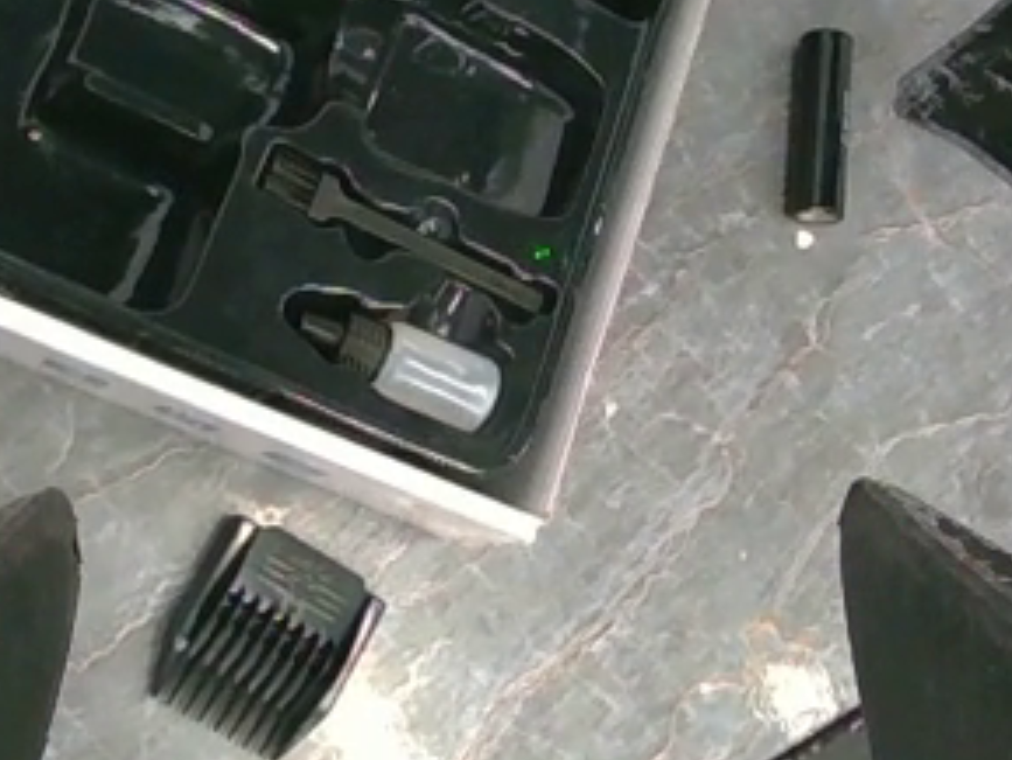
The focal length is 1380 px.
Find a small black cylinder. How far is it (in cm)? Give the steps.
Pixel: (821, 57)
Edge pixels: (813, 222), (823, 30)
Apparent size = √((823 - 813)² + (222 - 30)²) = 192 px
Real size ≈ 6.8 cm
Distance = focal length · real size / apparent size = 1380 · 6.8 / 192 = 48.9 cm
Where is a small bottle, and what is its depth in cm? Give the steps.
Pixel: (446, 383)
Edge pixels: (299, 320), (495, 404)
Apparent size = √((495 - 299)² + (404 - 320)²) = 213 px
Real size ≈ 5.4 cm
Distance = focal length · real size / apparent size = 1380 · 5.4 / 213 = 35.0 cm
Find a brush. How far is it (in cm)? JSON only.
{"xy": [292, 180], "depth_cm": 33.9}
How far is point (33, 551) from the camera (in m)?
0.132
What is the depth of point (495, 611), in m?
0.403
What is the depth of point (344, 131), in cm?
34.8
